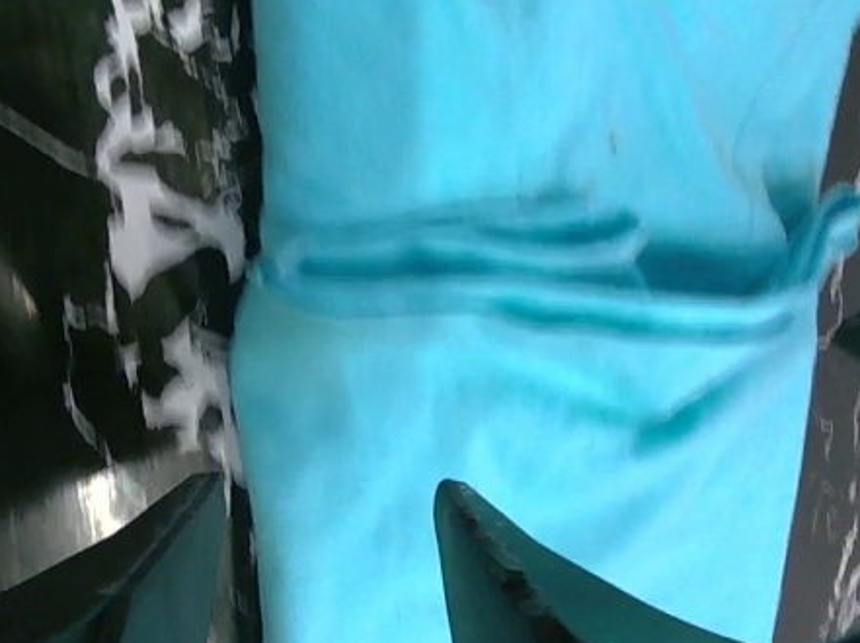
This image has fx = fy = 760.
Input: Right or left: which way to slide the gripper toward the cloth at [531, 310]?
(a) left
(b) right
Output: (b) right
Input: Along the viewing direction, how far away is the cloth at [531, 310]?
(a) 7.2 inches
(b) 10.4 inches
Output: (a) 7.2 inches
